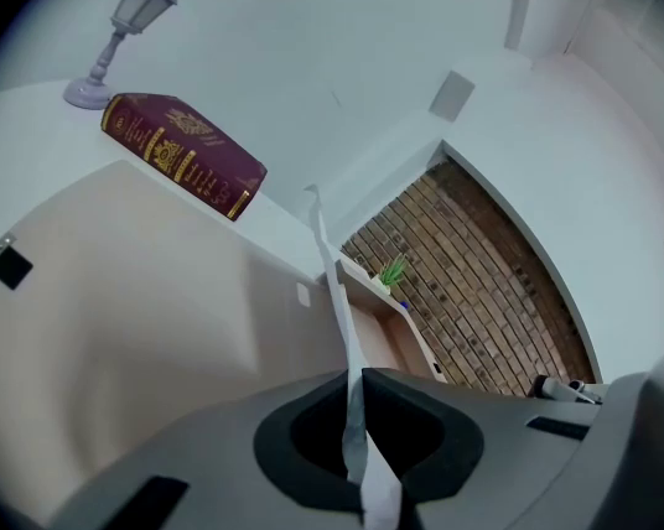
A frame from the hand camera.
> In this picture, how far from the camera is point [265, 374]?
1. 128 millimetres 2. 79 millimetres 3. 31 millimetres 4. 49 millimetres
1.
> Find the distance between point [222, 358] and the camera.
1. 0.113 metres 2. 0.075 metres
1.
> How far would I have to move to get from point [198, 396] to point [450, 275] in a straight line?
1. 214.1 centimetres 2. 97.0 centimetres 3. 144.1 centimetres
2.
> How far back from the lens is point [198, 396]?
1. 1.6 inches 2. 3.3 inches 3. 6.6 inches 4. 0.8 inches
2.
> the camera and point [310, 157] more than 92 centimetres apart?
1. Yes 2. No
2.
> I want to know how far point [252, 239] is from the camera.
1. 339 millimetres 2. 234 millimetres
2.
